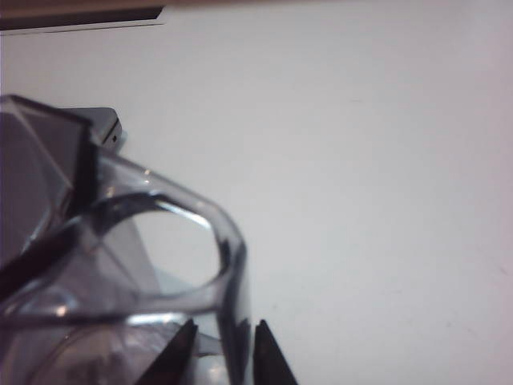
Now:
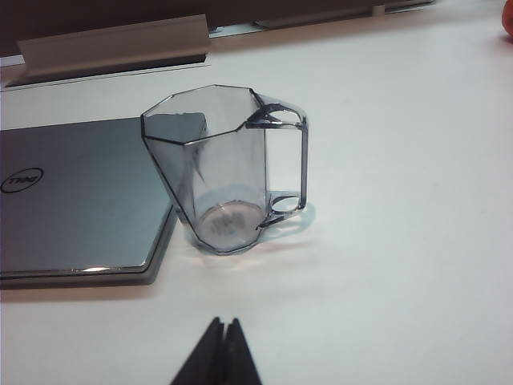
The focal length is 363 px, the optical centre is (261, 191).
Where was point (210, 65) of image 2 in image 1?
[164, 23]
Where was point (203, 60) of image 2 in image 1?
[156, 16]
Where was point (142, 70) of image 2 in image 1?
[71, 28]
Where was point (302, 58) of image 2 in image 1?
[296, 25]
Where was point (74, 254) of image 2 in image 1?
out of view
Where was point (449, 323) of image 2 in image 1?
out of view
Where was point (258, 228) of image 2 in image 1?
out of view
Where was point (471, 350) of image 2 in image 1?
out of view
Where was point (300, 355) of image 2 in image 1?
out of view
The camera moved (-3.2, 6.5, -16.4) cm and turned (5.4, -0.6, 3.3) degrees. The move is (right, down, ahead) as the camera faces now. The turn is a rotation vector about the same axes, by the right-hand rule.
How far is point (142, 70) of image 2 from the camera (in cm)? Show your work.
In image 1: (71, 28)
Lens distortion: small
With the camera's turn undone = (71, 28) rotated by (-5.4, 0.6, -3.3) degrees = (75, 79)
Shift in x = 75 - 142 = -67 px
Pixels from centre = 75 - 261 = -186 px
Depth = (focal length * move right - pixels from centre * move ahead) / shift = (363 * (-3.2) - (-186) * (-16.4)) / (-67) = (-1161.6 - 3050.4) / (-67) = -4212 / (-67) = 62.9 cm
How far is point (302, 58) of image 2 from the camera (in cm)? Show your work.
In image 1: (296, 25)
Lens distortion: small
With the camera's turn undone = (296, 25) rotated by (-5.4, 0.6, -3.3) degrees = (290, 63)
Shift in x = 290 - 302 = -12 px
Pixels from centre = 290 - 261 = 29 px
Depth = (focal length * move right - pixels from centre * move ahead) / shift = (363 * (-3.2) - 29 * (-16.4)) / (-12) = (-1161.6 - (-475.6)) / (-12) = -686 / (-12) = 57.2 cm
